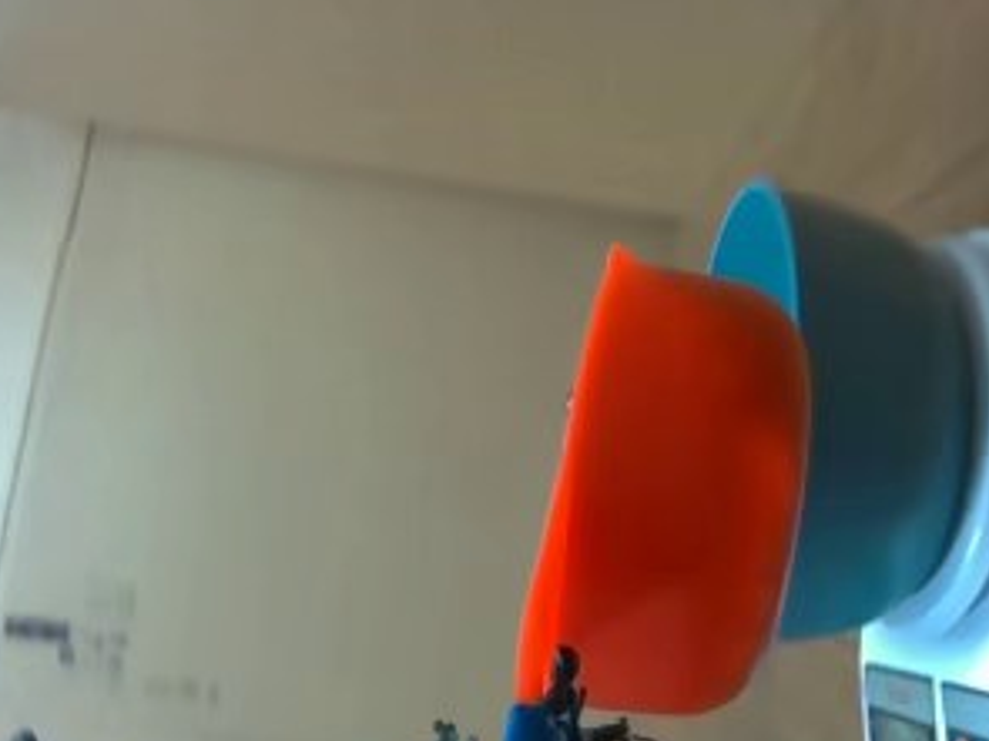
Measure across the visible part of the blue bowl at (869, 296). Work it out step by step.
Real size ≈ 12.7 cm
Opposite edges: (821, 204), (898, 599)
Apparent size = sqrt((898 - 821)^2 + (599 - 204)^2) = 402 px
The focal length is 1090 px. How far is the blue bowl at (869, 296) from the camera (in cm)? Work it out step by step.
Distance = focal length * real size / apparent size = 1090 * 12.7 / 402 = 34.4 cm
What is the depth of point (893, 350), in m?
0.321
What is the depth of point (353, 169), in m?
1.159
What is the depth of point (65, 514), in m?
1.160
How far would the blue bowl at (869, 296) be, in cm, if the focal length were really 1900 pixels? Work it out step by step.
Distance = focal length * real size / apparent size = 1900 * 12.7 / 402 = 60.0 cm
